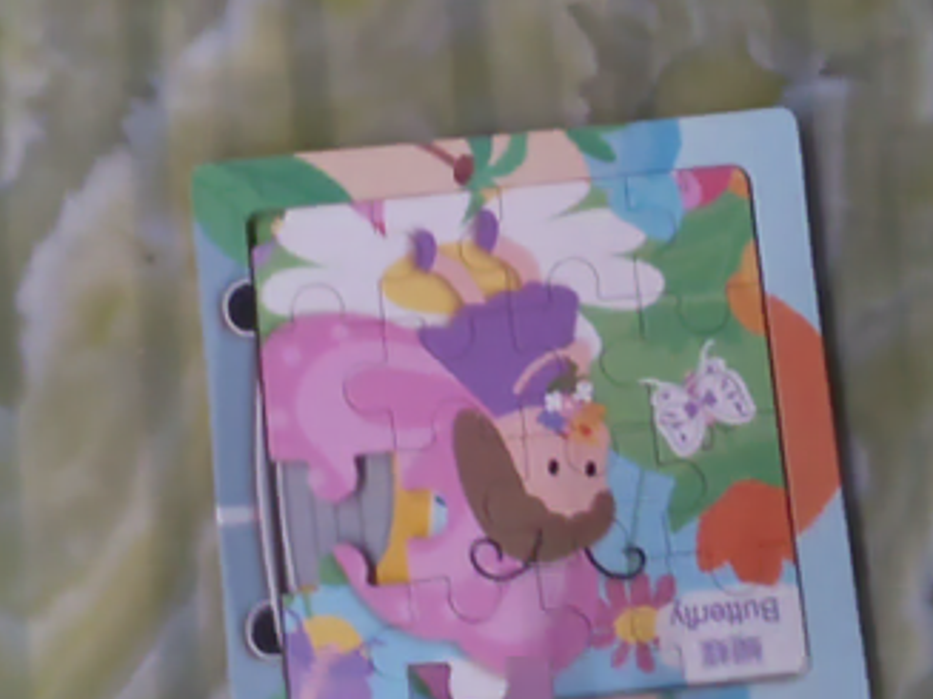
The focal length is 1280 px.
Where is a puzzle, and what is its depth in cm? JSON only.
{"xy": [543, 497], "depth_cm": 30.1}
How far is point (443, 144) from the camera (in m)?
0.309
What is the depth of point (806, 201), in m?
0.313
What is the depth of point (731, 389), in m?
0.303
